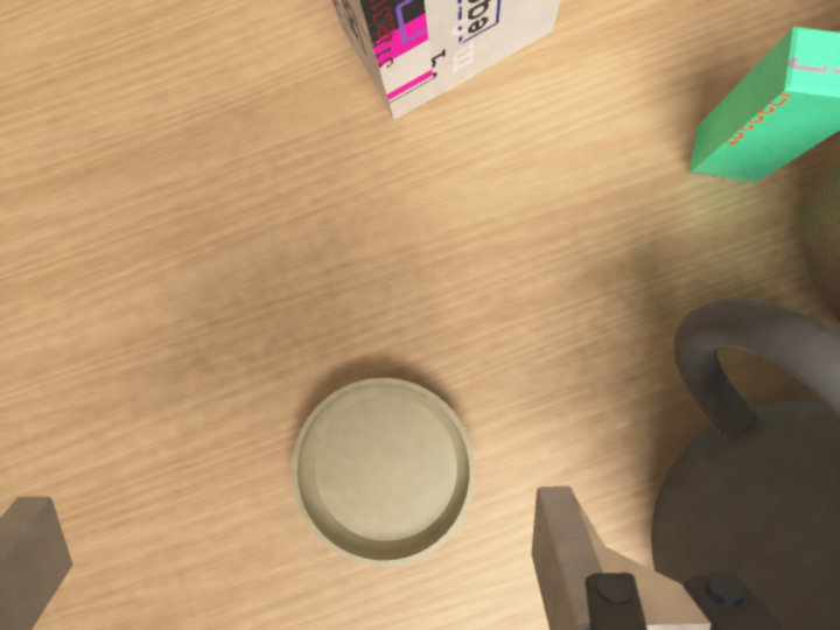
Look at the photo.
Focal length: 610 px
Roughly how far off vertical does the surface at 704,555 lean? approximately 2 degrees
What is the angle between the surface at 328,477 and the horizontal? approximately 0 degrees
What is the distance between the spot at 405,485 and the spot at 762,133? approximately 14 cm
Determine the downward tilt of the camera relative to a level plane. approximately 83 degrees
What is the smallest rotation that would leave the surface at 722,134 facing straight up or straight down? approximately 90 degrees
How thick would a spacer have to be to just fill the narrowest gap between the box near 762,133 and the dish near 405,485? approximately 10 cm
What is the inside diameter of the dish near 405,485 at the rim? approximately 5 cm
